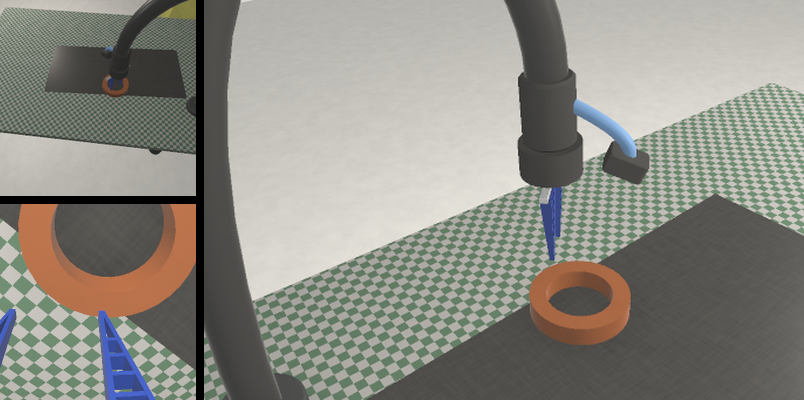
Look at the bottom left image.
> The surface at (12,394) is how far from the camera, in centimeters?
~24.6 centimeters
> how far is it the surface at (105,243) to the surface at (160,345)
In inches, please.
~4.1 inches
